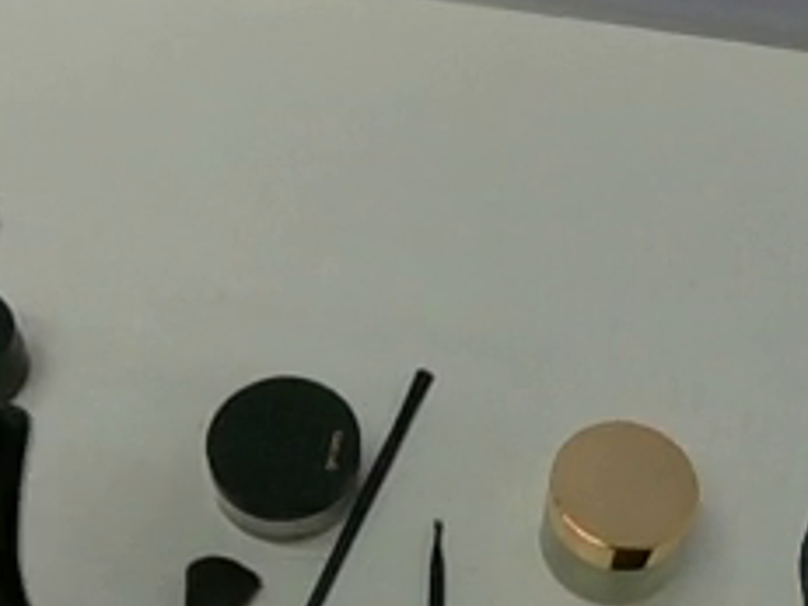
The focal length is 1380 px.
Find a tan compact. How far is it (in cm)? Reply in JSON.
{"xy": [624, 481], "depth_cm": 51.3}
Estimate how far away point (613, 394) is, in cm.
58.8
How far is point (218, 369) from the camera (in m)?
0.59
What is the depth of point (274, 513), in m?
0.53
